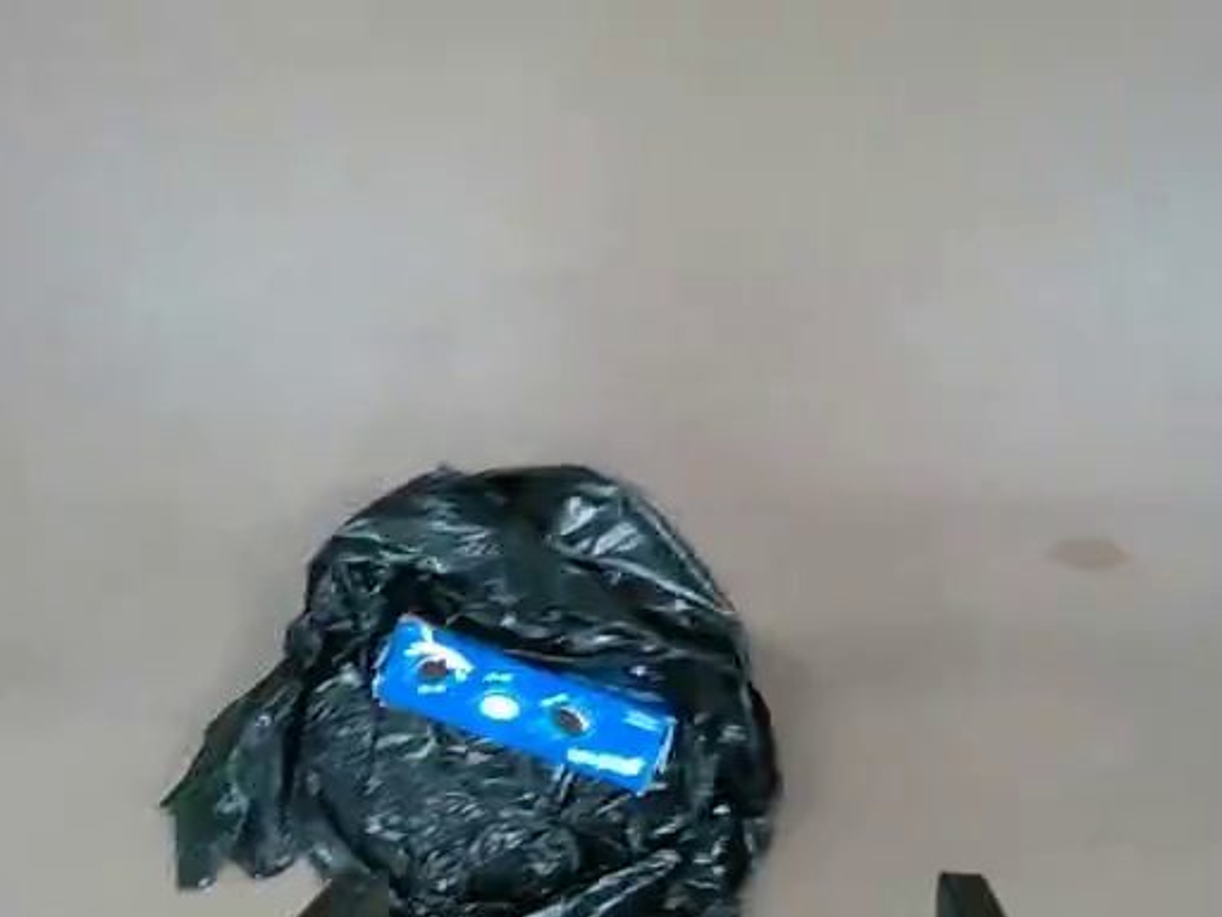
wondering how long the blue snack at (523, 705) is
=> 182 mm.
Estimate the real-world distance between the blue snack at (523, 705) and the black bag at (550, 848).
=> 135 mm.
